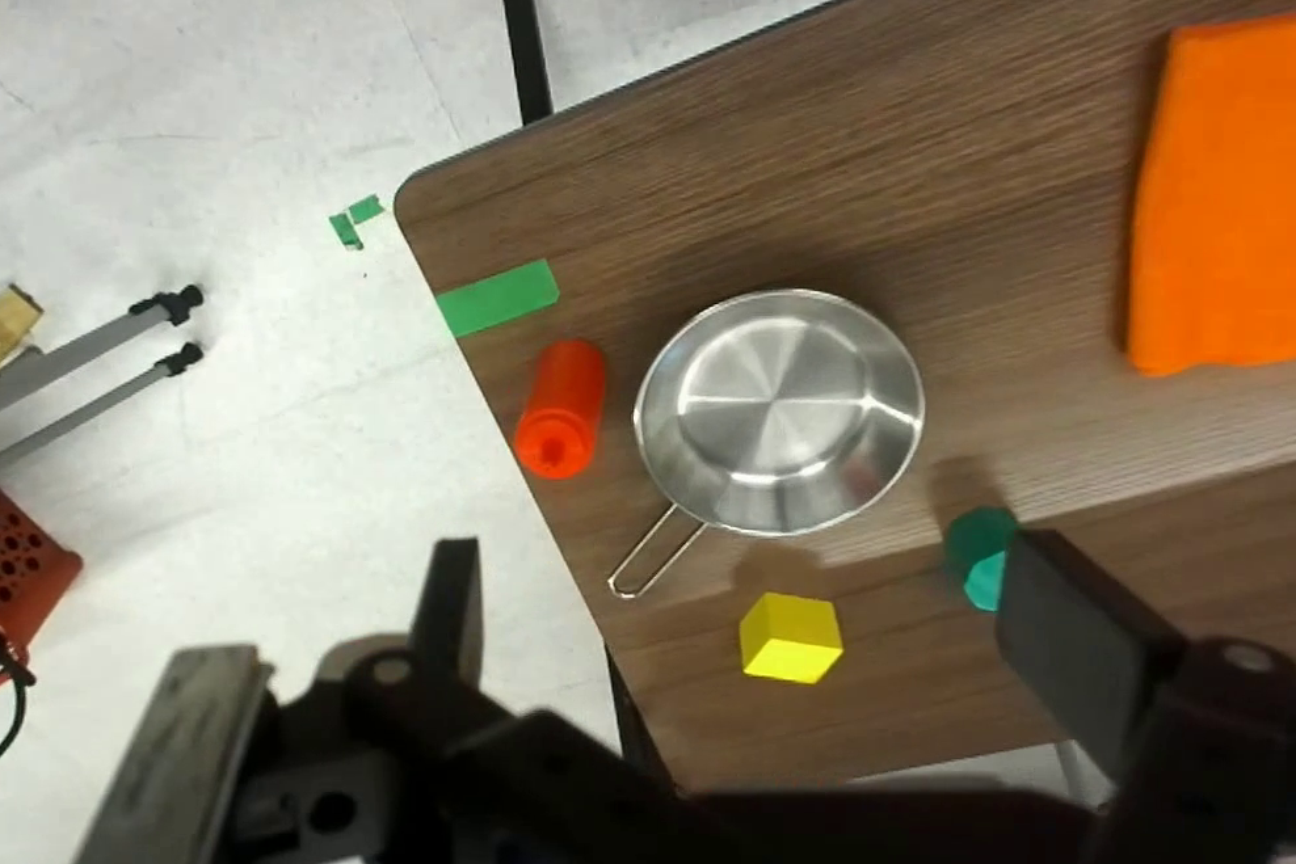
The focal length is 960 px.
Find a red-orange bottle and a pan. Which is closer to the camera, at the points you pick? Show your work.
Red-orange bottle: at (563, 404), depth ≈ 41.0 cm
Pan: at (778, 413), depth ≈ 49.0 cm
Depths: 41.0 < 49.0
Answer: red-orange bottle
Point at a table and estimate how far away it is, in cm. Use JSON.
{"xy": [993, 167], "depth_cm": 42.0}
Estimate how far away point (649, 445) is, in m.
0.485
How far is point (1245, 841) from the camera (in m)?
0.083
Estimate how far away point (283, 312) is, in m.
1.273
